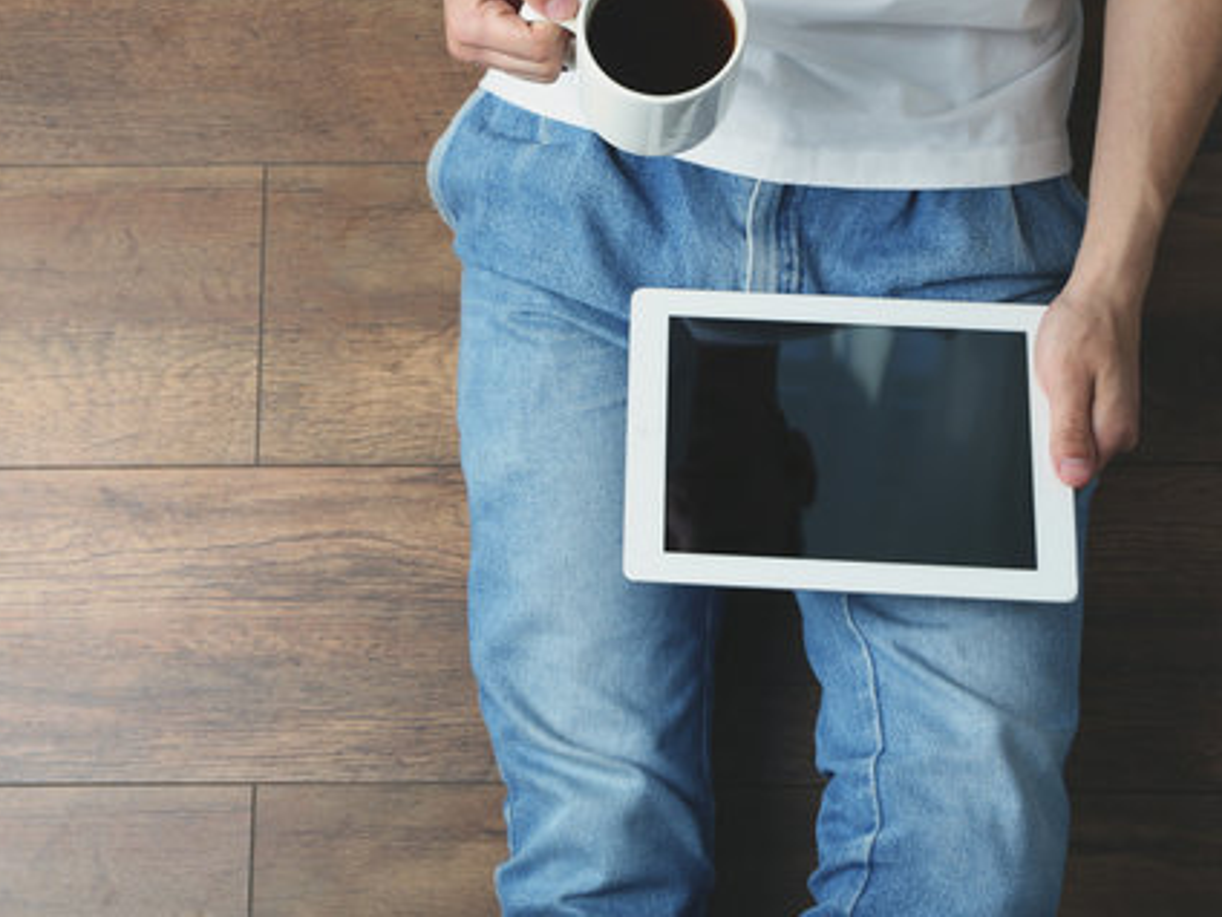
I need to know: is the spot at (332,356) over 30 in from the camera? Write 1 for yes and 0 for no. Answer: 1
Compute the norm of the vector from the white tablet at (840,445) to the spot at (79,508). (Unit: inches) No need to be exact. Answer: 22
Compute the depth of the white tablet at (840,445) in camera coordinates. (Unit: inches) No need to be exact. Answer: 37
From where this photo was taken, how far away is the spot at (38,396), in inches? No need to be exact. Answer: 49
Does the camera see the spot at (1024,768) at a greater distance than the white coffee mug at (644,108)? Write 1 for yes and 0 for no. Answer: 1
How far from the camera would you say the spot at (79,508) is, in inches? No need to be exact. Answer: 48
